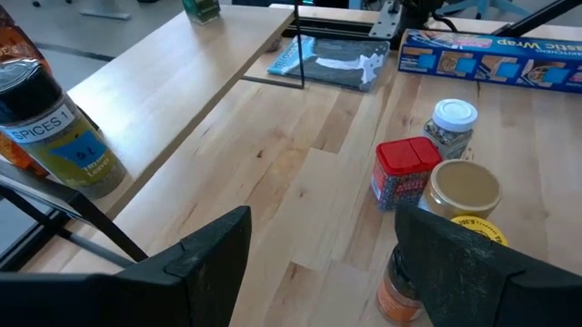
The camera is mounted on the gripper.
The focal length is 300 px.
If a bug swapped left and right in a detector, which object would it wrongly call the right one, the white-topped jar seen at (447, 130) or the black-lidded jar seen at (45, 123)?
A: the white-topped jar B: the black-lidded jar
B
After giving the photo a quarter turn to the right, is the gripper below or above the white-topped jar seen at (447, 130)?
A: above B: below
A
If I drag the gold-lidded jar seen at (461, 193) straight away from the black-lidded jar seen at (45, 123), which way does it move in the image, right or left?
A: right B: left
A
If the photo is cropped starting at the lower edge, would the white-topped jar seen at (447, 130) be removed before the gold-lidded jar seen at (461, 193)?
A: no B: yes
A
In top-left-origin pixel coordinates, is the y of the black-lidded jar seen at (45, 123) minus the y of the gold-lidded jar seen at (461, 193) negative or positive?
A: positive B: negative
B
